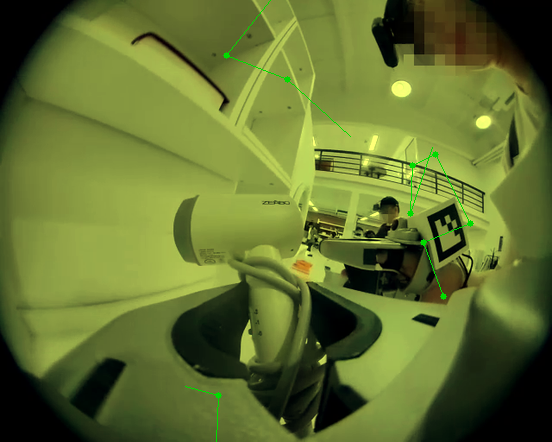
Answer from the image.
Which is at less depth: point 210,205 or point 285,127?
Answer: point 210,205
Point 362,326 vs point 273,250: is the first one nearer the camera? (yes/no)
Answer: yes
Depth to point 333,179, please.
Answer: around 3.494 m
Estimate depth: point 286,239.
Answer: around 0.125 m
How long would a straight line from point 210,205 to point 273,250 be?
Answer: around 0.073 m
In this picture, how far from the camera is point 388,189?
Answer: around 2.783 m
